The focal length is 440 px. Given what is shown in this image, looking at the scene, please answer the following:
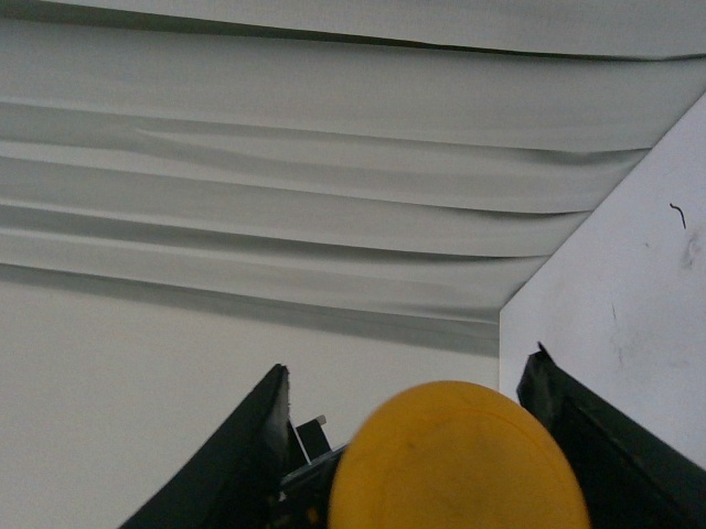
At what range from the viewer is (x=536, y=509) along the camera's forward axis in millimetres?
64

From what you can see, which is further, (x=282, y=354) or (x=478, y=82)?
(x=282, y=354)

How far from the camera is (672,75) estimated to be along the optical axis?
0.345 meters

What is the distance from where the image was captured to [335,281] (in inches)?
29.93

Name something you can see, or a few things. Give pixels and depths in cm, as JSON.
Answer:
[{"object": "cap", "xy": [458, 457], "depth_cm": 6.6}]

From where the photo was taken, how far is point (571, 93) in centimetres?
35.8

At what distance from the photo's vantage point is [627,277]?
0.454 m

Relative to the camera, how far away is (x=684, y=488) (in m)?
0.061

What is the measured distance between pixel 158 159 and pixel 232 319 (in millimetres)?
425

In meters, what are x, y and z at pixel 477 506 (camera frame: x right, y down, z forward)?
(0.018, 0.034, 0.063)

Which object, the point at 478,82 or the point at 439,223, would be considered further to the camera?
the point at 439,223

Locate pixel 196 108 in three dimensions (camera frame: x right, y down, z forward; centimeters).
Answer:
(-13.9, -14.3, 38.7)

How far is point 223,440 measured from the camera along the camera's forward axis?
0.074m

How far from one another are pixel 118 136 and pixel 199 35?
177 millimetres

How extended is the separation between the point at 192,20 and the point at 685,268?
1.466 feet

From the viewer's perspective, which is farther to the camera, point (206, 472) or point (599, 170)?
point (599, 170)

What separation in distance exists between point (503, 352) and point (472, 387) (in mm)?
790

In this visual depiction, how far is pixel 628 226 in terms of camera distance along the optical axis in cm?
46.1
